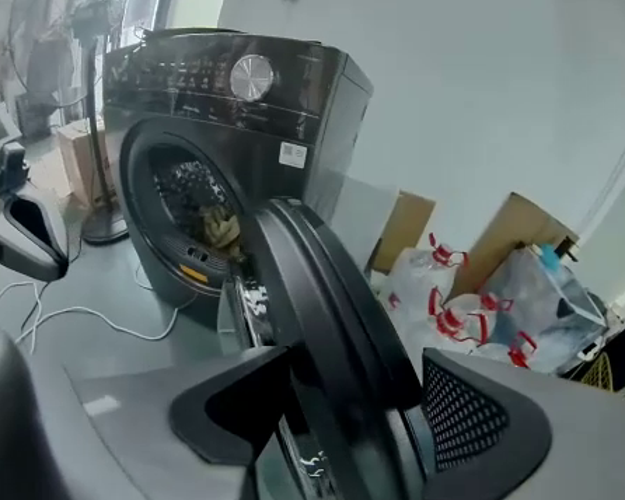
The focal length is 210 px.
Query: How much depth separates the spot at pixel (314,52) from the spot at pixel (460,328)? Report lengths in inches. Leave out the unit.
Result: 9.9
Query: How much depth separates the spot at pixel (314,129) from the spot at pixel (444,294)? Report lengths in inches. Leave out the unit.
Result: 18.0
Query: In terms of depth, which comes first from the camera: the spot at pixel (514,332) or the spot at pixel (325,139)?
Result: spot at pixel (325,139)
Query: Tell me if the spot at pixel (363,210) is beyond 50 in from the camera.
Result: No.
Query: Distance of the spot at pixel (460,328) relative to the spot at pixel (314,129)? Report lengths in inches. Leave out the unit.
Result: 22.9
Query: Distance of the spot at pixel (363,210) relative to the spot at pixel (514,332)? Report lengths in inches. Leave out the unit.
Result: 34.0
